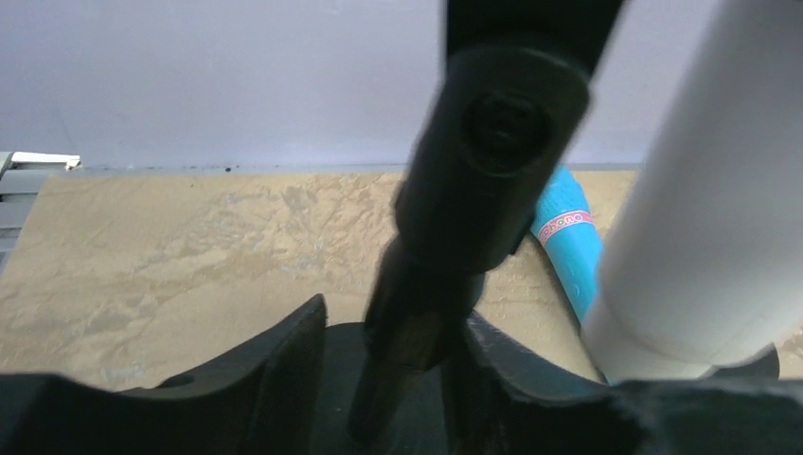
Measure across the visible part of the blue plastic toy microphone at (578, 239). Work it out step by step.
Real span ≈ 3.4 cm
Opposite edges: (548, 255), (596, 230)
Span in the image = sqrt((596 - 548)^2 + (255 - 230)^2) = 54 px
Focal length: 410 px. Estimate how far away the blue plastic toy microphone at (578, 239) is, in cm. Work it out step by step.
Depth = focal length * real span / span in the image = 410 * 3.4 / 54 = 25.8 cm
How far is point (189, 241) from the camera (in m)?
0.242
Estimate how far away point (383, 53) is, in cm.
27.4
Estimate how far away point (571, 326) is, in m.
0.255
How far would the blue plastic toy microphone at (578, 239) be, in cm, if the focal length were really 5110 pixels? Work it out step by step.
Depth = focal length * real span / span in the image = 5110 * 3.4 / 54 = 321.7 cm
